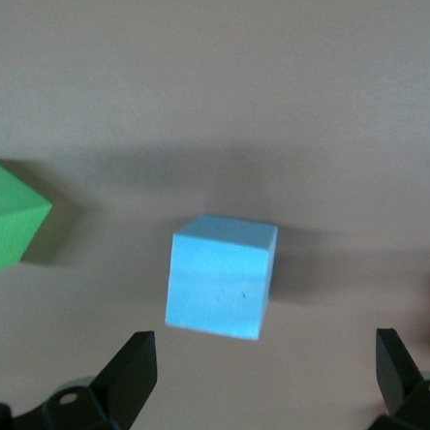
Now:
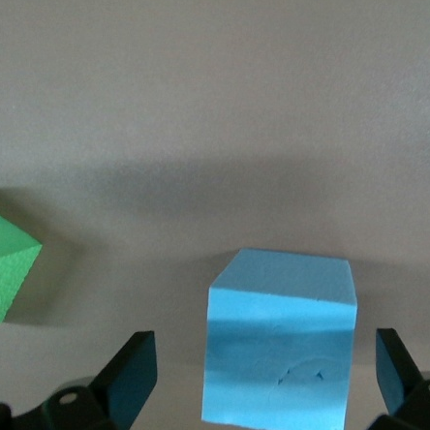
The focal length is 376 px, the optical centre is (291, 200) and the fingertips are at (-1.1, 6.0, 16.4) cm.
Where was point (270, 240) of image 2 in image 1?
[222, 209]
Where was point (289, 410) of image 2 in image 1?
[222, 318]
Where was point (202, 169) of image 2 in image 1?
[175, 155]
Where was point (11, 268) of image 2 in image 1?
[28, 221]
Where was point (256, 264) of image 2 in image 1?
[209, 224]
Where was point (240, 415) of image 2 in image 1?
[190, 321]
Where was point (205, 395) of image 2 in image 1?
[167, 304]
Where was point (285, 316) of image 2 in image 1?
[222, 256]
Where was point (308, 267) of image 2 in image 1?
[246, 228]
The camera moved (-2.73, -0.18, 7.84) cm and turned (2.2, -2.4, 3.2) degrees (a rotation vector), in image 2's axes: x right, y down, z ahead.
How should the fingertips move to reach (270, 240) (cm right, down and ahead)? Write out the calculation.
Match in image 1: (222, 209)
Lens distortion: small
Without the rotation = (222, 209) rotated by (-2.2, 2.4, -3.2) degrees = (239, 227)
Shift in x = 239 - 270 = -31 px
Pixels from centre = 239 - 291 = -52 px
Depth = (focal length * move right - pixels from centre * move ahead) / shift = (376 * (-2.73) - (-52) * 7.84) / (-31) = (-1026.48 - (-407.68)) / (-31) = -618.8 / (-31) = 20.0 cm
Right of the camera = (x - centre x) * depth / focal length = (270 - 291) * 20.0 / 376 = -1.1 cm
Down from the camera = (y - centre y) * depth / focal length = (240 - 200) * 20.0 / 376 = 2.1 cm
Offset = (right, down, depth) - fingertips = (-1.1, 2.1, 20.0) - (-1.1, 6.0, 16.4) = (0.0, -3.9, 3.6) cm
Between the fingers? no
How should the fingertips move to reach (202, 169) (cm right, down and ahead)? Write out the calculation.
Match in image 1: (175, 155)
Lens distortion: small, but there's too little parallax to triangulate reliably
Estimated depth: about 20.2 cm
Right of the camera = (x - centre x) * depth / focal length = (202 - 291) * 20.2 / 376 = -4.8 cm
Down from the camera = (y - centre y) * depth / focal length = (169 - 200) * 20.2 / 376 = -1.7 cm
Offset = (right, down, depth) - fingertips = (-4.8, -1.7, 20.2) - (-1.1, 6.0, 16.4) = (-3.7, -7.7, 3.8) cm
Between the fingers? no
